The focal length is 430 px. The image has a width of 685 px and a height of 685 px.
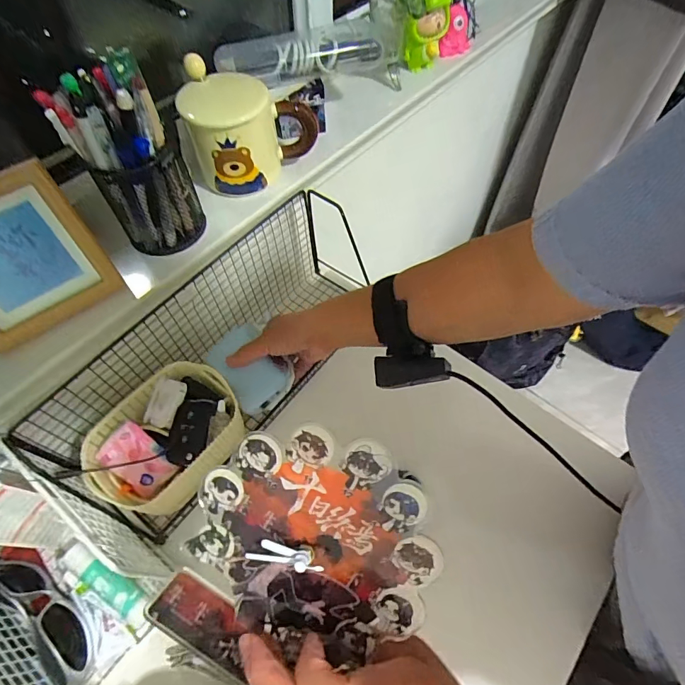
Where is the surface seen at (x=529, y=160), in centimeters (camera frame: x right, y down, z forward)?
(48.2, -46.7, 109.9)

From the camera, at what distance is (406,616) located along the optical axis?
0.230 meters

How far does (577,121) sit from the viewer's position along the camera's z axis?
0.884m

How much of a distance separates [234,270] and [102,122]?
203mm

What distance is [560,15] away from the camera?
80.7cm

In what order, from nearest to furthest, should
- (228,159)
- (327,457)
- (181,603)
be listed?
(327,457) < (181,603) < (228,159)

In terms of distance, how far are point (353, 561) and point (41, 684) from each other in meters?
0.346

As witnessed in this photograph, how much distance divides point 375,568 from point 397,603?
0.073ft

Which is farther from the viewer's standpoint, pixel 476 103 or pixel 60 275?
pixel 476 103

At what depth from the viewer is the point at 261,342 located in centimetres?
48.2

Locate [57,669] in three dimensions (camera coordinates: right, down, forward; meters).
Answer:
(-0.250, 0.288, 0.375)

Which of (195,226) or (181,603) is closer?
(181,603)

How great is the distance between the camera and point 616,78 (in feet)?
2.592

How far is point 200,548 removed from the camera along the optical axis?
0.826 feet

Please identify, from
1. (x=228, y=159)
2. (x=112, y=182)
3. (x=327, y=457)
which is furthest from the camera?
(x=228, y=159)

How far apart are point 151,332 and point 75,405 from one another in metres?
0.097

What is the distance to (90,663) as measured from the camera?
1.288 feet

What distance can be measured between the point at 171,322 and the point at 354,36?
385 mm

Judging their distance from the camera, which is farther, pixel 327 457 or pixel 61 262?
pixel 61 262

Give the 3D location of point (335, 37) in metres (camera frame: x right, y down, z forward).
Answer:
(-0.007, -0.336, 0.470)

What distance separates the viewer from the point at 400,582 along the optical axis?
228 millimetres

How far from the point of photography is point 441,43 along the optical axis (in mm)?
573

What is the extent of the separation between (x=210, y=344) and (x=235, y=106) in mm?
269
